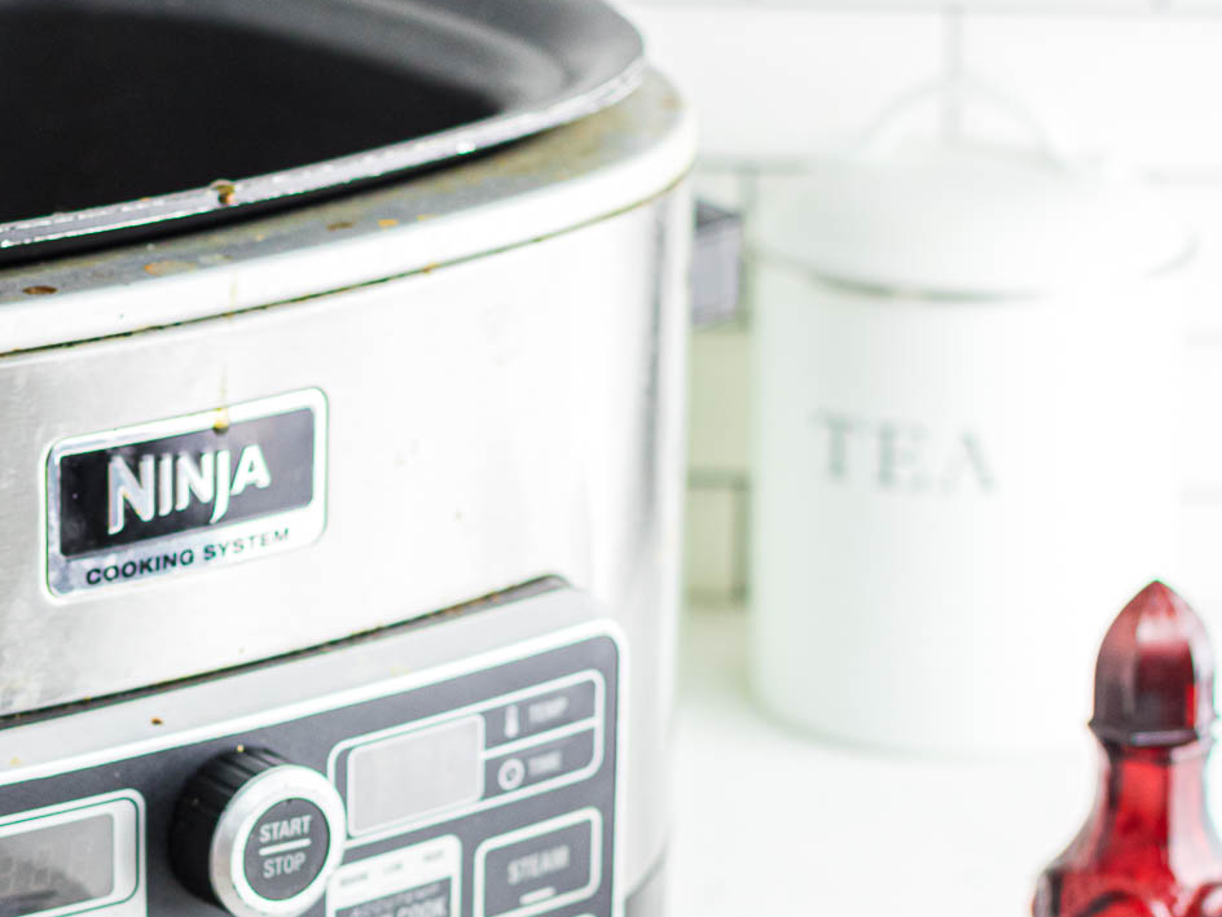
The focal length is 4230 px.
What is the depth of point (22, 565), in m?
0.806
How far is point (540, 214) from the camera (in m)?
0.869
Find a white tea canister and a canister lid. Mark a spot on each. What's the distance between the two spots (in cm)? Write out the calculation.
White tea canister: pixel (955, 439), depth ≈ 116.3 cm
Canister lid: pixel (971, 224), depth ≈ 115.2 cm
Gap in the image plane ≈ 5.7 cm
Depth gap = 116.3 - 115.2 = 1.1 cm
Total distance = √(gap in the image plane² + depth gap²) = √(5.7² + 1.1²) = 5.8 cm
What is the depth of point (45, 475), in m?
0.801
